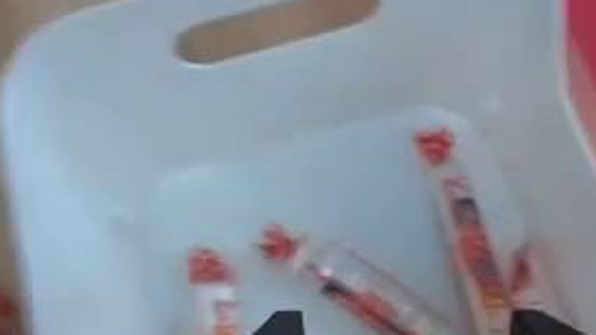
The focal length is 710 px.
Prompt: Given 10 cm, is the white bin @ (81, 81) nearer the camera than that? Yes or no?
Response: No

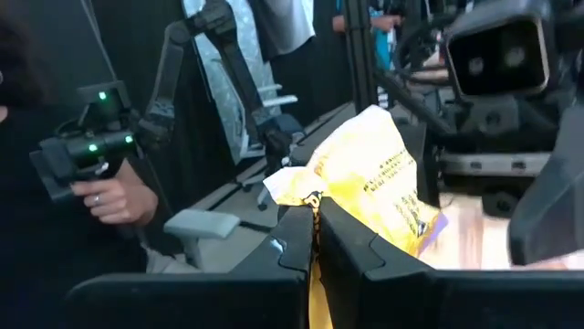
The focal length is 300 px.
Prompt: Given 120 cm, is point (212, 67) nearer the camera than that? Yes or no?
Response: No

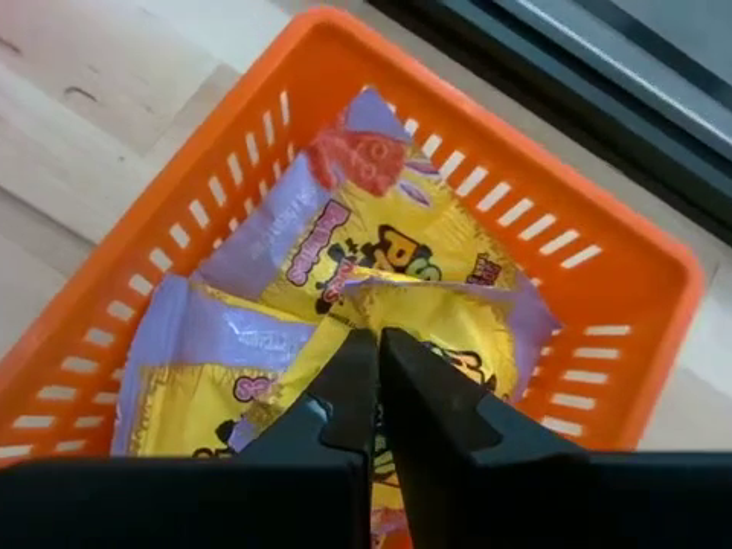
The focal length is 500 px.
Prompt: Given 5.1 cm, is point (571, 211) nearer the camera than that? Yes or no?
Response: No

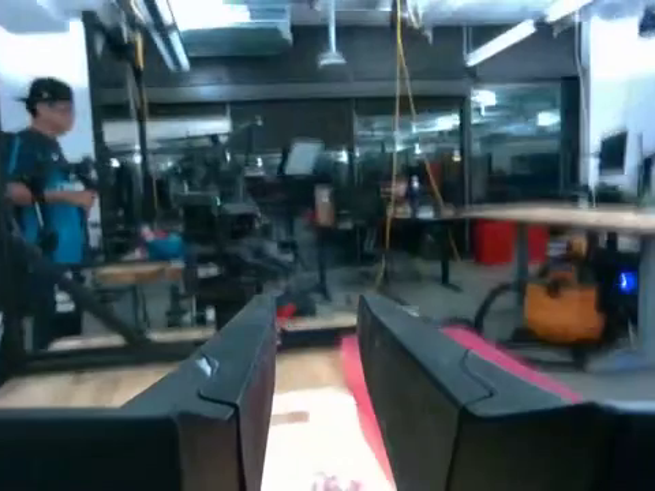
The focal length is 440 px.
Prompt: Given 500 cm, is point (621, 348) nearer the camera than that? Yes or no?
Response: Yes

